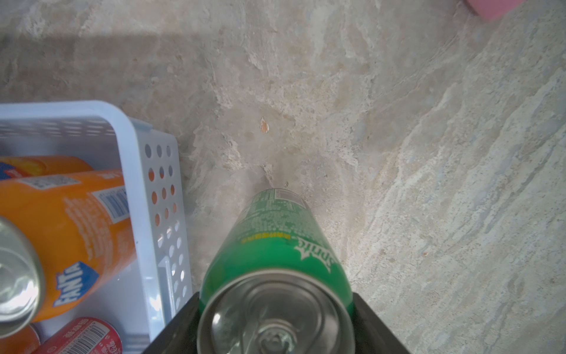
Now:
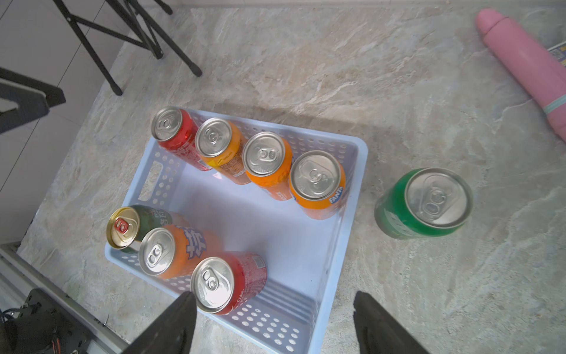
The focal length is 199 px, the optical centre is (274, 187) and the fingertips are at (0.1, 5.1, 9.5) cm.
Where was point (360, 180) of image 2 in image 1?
[144, 210]
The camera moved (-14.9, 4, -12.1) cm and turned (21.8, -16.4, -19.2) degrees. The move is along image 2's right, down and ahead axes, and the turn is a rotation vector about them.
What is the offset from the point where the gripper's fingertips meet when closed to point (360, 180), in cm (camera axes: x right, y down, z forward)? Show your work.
Match in image 1: (144, 210)
Lens distortion: small
Corrected for the turn = (144, 210) rotated by (-21.8, 16.4, 19.2) degrees = (195, 249)
Parallax in x = 195 − 360 = -165 px
Pixels from centre = 195 − 274 = -79 px
Depth = (focal length × move right − pixels from centre × move ahead) / parallax = (199 × (-14.9) − (-79) × (-12.1)) / (-165) = (-2965.1 − 955.9) / (-165) = -3921 / (-165) = 23.8 cm
Right of the camera = (x − centre x) × depth / focal length = (360 − 274) × 23.8 / 199 = 10.3 cm
Down from the camera = (y − centre y) × depth / focal length = (180 − 187) × 23.8 / 199 = -0.8 cm
From the fingertips = (right, down, depth) − fingertips = (10.3, -0.8, 23.8) − (0.1, 5.1, 9.5) = (10.2, -5.9, 14.3) cm
Between the fingers? no
